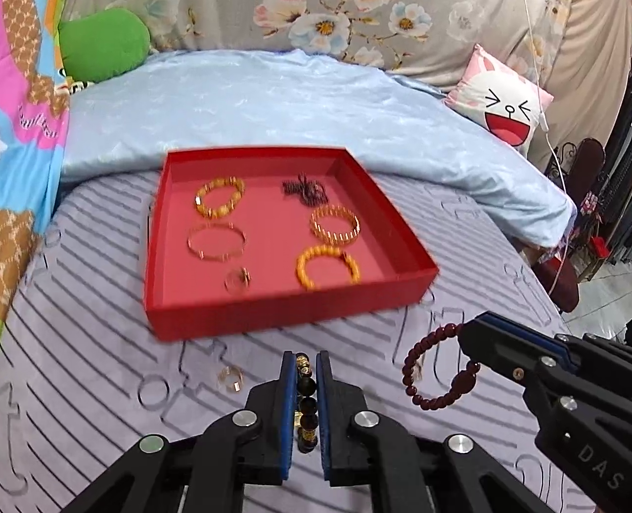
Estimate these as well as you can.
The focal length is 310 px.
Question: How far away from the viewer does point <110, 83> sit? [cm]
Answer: About 58.7 cm

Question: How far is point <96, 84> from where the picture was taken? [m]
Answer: About 0.595 m

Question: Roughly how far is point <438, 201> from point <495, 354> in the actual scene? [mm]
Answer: About 387 mm

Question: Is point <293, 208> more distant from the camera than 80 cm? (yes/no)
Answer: No

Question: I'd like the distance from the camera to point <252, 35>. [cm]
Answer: About 86.2 cm

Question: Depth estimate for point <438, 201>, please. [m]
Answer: About 0.454 m

